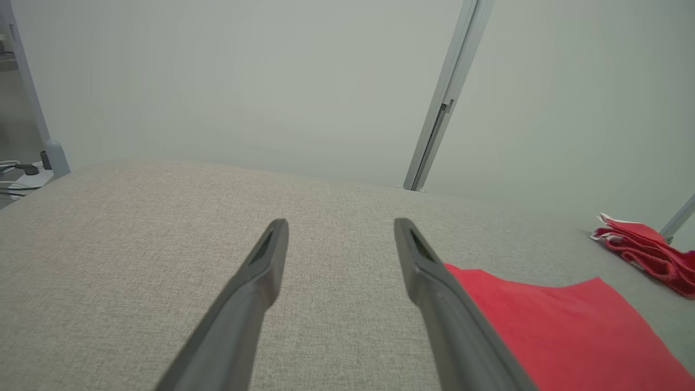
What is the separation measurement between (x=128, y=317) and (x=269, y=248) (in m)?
0.183

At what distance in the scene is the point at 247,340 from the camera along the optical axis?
6.5 centimetres

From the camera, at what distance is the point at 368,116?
69.8 cm

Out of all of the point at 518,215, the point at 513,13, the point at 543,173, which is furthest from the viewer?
the point at 543,173

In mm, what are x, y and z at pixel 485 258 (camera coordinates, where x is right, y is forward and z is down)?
(168, 322, 63)

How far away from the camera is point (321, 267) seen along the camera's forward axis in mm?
262

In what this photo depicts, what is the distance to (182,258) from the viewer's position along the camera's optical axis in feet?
0.799

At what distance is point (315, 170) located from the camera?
766mm

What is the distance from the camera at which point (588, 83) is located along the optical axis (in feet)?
2.234

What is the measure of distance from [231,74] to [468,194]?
745mm

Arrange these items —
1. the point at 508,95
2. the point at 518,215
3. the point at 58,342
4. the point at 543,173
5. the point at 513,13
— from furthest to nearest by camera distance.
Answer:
the point at 543,173 → the point at 508,95 → the point at 513,13 → the point at 518,215 → the point at 58,342

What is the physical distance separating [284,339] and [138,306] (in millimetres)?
115

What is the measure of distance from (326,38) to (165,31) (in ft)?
1.171

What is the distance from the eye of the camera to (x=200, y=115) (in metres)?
0.672

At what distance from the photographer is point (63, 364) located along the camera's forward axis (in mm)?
158

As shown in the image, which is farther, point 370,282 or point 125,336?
point 370,282

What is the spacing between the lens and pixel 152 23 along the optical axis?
56.3cm

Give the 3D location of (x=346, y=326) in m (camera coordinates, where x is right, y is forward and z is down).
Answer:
(-0.001, 0.214, 0.096)

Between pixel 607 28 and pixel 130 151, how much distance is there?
4.134ft

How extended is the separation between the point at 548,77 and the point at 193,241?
872 millimetres

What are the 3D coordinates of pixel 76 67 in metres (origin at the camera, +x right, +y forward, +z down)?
(-0.640, 0.593, -0.331)

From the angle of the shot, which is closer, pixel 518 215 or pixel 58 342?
pixel 58 342

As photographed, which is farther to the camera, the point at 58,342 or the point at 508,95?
the point at 508,95
